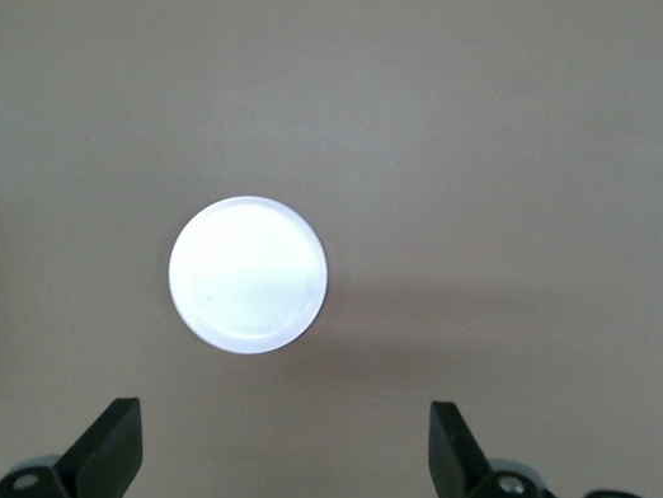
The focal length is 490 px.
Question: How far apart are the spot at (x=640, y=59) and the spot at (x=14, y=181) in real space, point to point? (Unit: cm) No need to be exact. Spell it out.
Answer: seventy-five centimetres

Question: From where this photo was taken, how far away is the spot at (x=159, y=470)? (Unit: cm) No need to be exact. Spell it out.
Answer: sixty-two centimetres

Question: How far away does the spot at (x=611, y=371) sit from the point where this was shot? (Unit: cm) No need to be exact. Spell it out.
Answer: fifty-nine centimetres

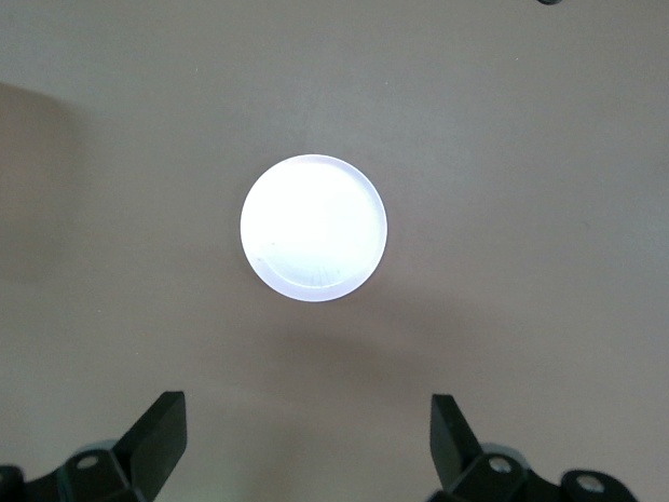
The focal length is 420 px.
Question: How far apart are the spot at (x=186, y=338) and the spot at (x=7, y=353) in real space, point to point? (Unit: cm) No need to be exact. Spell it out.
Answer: twenty-seven centimetres

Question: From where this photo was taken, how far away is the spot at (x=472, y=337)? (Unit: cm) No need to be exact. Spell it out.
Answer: fifty-four centimetres

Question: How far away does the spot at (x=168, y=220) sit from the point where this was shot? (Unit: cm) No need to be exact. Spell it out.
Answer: fifty-six centimetres

